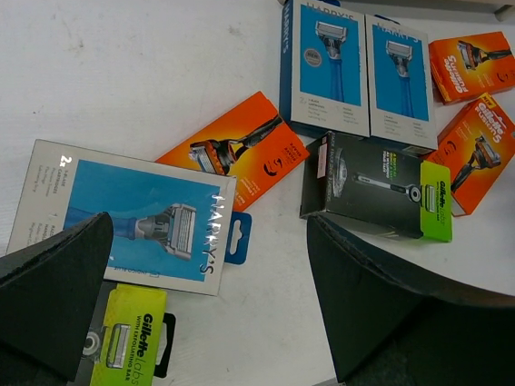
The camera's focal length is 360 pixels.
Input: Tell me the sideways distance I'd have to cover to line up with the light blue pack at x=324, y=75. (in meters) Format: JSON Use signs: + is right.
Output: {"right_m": 0.131}
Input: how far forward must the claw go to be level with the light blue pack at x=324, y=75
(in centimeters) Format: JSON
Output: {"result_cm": 31.1}
